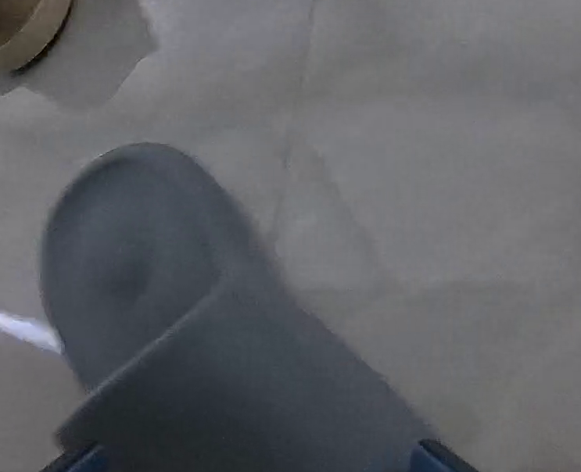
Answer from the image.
**Question:** Which one is less deep in the scene, the spot at pixel (316, 162) or the spot at pixel (514, 400)?
**Answer:** the spot at pixel (514, 400)

**Question:** is the spot at pixel (572, 339) nearer to camera compared to the spot at pixel (138, 390)
**Answer:** nope

**Question:** From the viewpoint of this shot, is the spot at pixel (519, 277) under 4.1 inches away?
**Answer:** nope

**Question:** distance camera the spot at pixel (116, 119)
(Unit: inches)
**Answer:** 13.4 inches

**Question:** Tell me the distance between the spot at pixel (116, 119) and the spot at pixel (514, 400). (Unit: inches)
**Answer:** 10.7 inches

**Question:** What's the depth of the spot at pixel (383, 22) in this frame (inches)?
**Answer:** 11.2 inches

